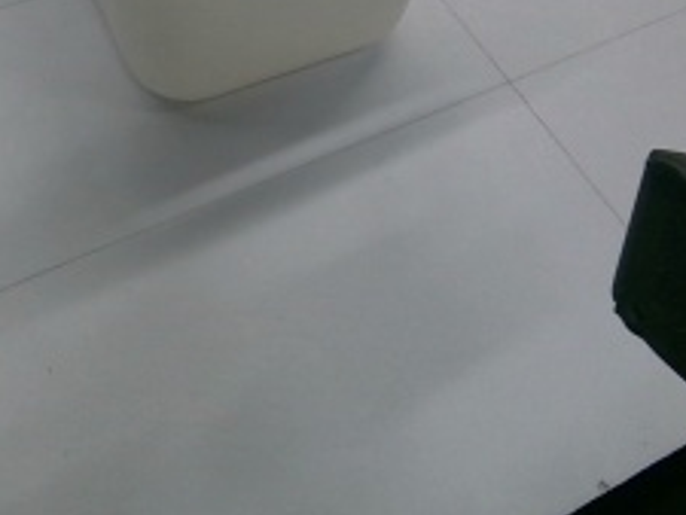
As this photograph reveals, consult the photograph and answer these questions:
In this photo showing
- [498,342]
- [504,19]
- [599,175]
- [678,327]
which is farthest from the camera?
[504,19]

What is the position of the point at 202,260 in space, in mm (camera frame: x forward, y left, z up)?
(172, 37, -1)

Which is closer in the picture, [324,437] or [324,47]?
[324,437]

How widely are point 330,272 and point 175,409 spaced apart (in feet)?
0.175

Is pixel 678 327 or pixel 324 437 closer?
pixel 678 327

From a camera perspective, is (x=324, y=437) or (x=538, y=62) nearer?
(x=324, y=437)

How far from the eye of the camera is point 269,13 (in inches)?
6.43

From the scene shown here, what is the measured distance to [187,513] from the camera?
0.147 m

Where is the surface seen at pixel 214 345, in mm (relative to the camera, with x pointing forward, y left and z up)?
(163, 32, -22)

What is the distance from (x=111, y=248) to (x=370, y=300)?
0.228 ft

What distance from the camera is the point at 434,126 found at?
0.665 ft

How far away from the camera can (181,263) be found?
0.170 meters

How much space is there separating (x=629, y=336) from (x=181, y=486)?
0.120 meters

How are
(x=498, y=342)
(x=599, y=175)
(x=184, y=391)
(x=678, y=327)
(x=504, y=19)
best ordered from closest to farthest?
1. (x=678, y=327)
2. (x=184, y=391)
3. (x=498, y=342)
4. (x=599, y=175)
5. (x=504, y=19)

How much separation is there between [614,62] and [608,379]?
0.107 metres

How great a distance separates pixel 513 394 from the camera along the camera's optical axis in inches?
6.79

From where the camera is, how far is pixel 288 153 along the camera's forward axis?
19.0 centimetres

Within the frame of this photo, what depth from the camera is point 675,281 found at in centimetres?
8.9

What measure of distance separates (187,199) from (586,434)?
0.117 metres

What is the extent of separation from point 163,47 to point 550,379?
12.9cm

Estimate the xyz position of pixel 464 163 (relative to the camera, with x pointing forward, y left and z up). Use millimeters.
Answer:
(199, -35, 28)

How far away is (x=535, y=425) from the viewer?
170mm

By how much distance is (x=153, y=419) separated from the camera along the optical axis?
0.153 m
